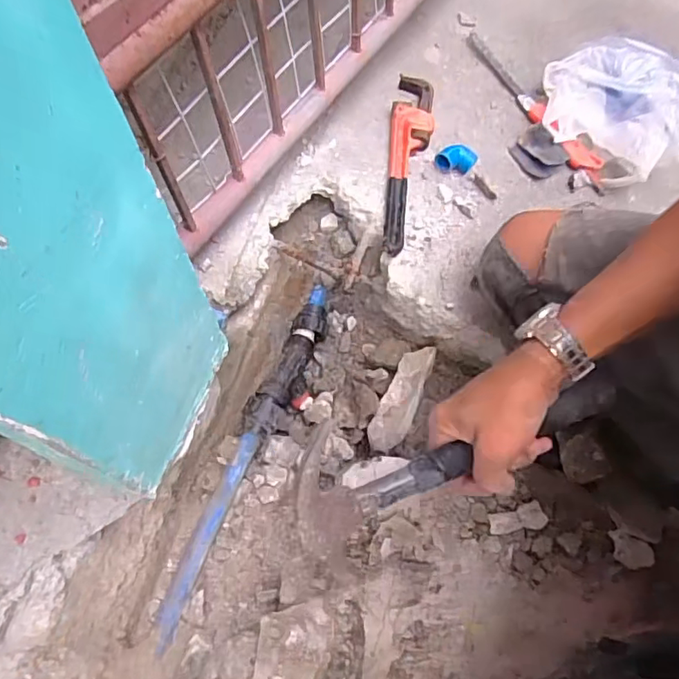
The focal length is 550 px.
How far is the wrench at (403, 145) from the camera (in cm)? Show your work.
Edge pixels: (405, 75), (395, 256)
Actual span across the line of sight: about 22.7 cm
Span in the image = sqrt((405 - 395)^2 + (256 - 75)^2) = 181 px
Depth = focal length * actual span / span in the image = 550 * 22.7 / 181 = 69.0 cm
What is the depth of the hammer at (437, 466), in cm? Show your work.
Edge pixels: (300, 540), (600, 374)
Actual span across the line of sight: about 26.8 cm
Span in the image = sqrt((600 - 300)^2 + (540 - 374)^2) = 343 px
Depth = focal length * actual span / span in the image = 550 * 26.8 / 343 = 43.0 cm
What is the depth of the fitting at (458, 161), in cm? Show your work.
Edge pixels: (434, 160), (477, 159)
Actual span across the line of sight: about 5.7 cm
Span in the image = sqrt((477 - 434)^2 + (160 - 159)^2) = 43 px
Depth = focal length * actual span / span in the image = 550 * 5.7 / 43 = 72.9 cm
